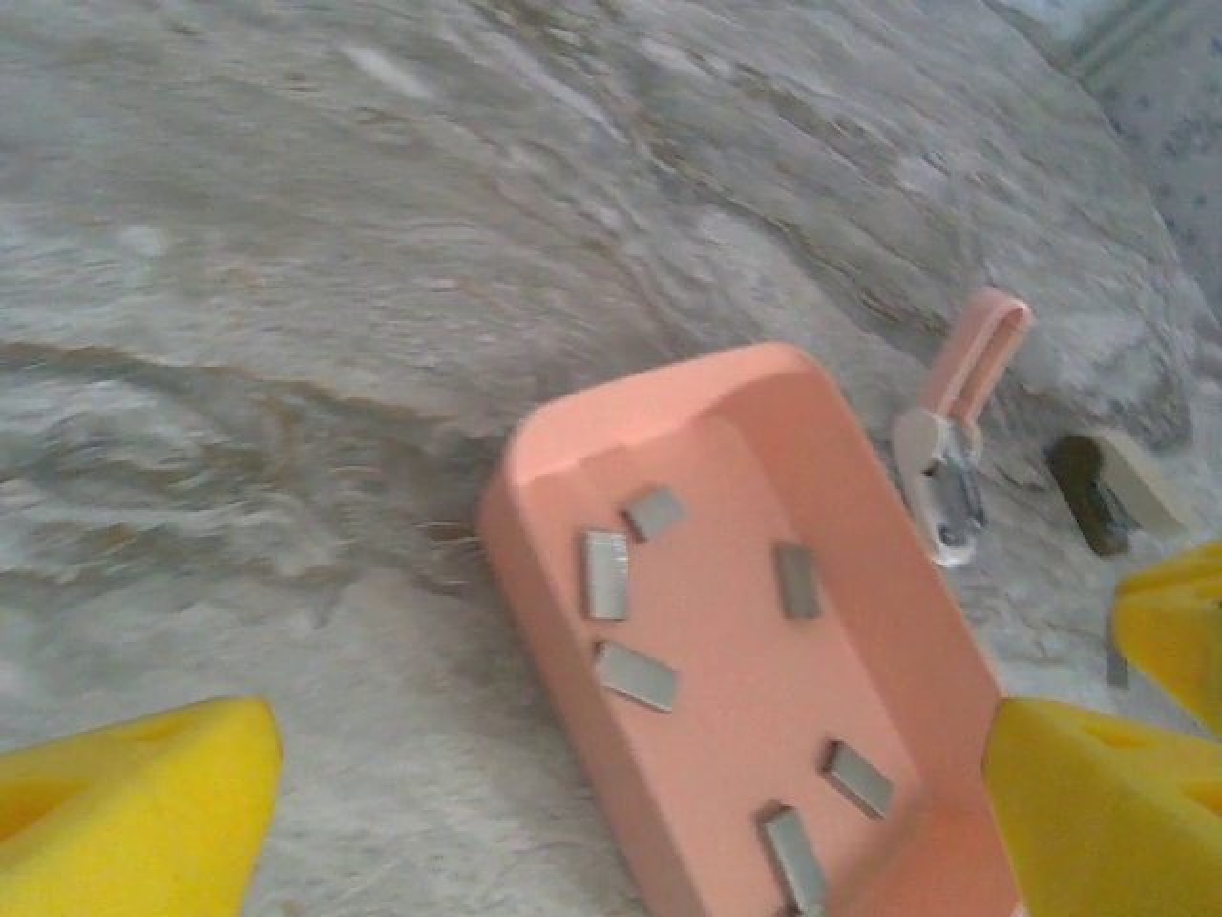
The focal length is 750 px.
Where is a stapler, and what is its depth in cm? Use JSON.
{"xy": [1117, 491], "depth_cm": 36.9}
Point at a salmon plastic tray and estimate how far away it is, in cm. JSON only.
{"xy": [766, 673], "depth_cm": 24.8}
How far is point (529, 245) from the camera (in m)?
0.27
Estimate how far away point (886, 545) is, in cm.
25.4
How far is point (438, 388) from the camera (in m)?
0.23
